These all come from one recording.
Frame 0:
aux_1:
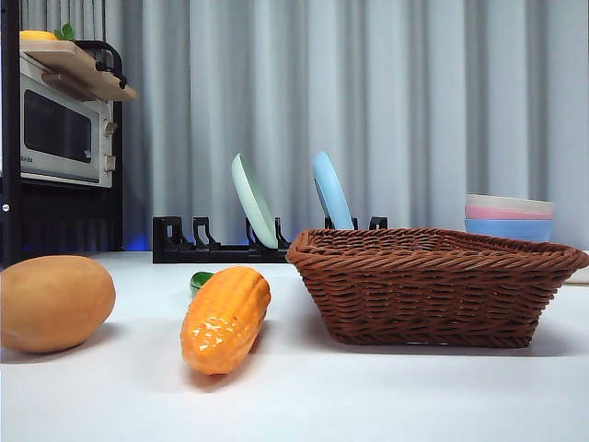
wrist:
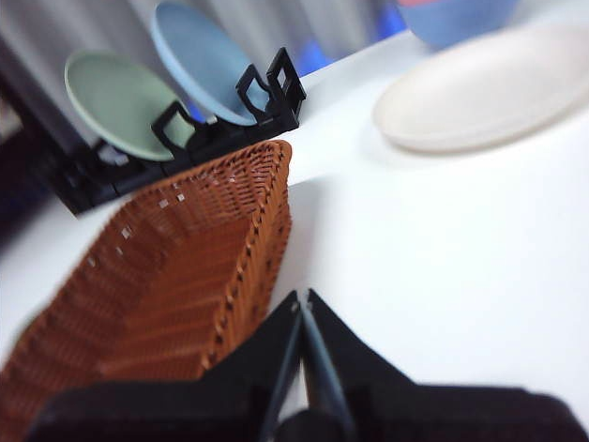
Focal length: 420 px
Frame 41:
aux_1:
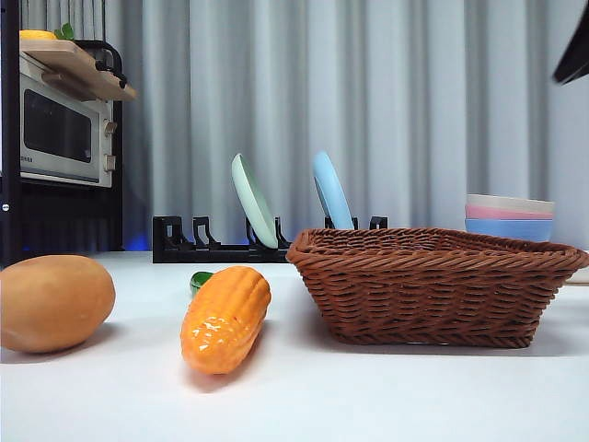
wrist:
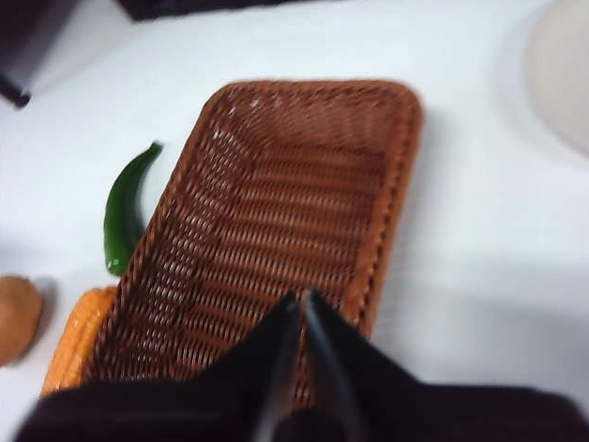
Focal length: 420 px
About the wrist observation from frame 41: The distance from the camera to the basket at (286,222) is 14.1in.
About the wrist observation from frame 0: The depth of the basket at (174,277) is 15.2in.
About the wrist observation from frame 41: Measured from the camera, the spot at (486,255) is 12.0in away.
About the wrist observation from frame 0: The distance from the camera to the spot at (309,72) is 29.6in.
